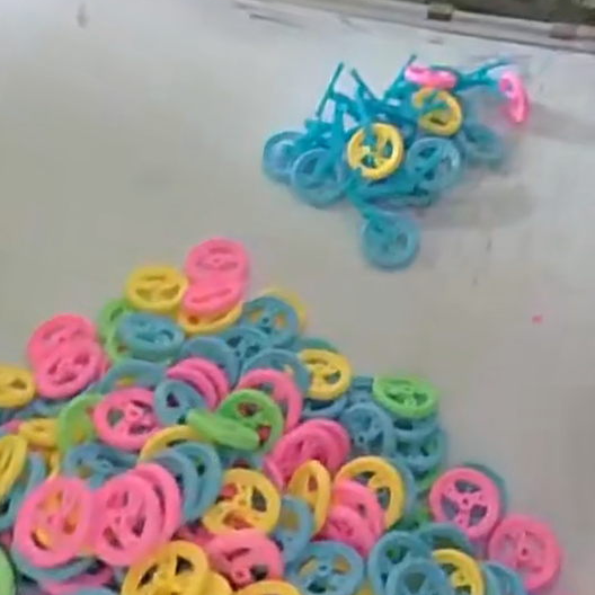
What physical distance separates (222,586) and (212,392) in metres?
0.087

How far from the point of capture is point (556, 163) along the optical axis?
45.7 cm

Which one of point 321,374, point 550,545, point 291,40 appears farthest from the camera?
point 291,40

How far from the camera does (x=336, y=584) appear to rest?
0.304 meters

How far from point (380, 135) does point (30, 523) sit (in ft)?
0.812

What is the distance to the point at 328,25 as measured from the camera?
0.534m

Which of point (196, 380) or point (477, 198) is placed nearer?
point (196, 380)

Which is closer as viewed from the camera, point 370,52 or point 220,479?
point 220,479

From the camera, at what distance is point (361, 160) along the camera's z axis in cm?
43.7

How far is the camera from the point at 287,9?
21.16 inches

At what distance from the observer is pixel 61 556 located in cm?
30.1

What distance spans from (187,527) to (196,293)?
0.127m

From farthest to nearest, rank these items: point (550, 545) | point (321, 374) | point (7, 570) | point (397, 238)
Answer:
point (397, 238)
point (321, 374)
point (550, 545)
point (7, 570)

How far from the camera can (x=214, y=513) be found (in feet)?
1.026

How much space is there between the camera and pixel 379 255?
1.387 ft

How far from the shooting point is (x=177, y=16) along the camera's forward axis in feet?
1.803

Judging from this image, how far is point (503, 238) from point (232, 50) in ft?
0.763

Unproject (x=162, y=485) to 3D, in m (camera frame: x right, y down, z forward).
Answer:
(-0.047, 0.066, 0.306)

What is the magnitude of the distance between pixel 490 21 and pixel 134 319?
30.5 cm

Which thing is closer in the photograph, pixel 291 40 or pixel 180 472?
pixel 180 472

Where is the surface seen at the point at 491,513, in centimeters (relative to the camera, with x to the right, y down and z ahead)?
(8.1, 8.9, 34.1)

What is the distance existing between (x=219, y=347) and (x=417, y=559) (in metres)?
0.124

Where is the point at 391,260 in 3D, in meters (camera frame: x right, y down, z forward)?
(0.048, -0.019, 0.423)
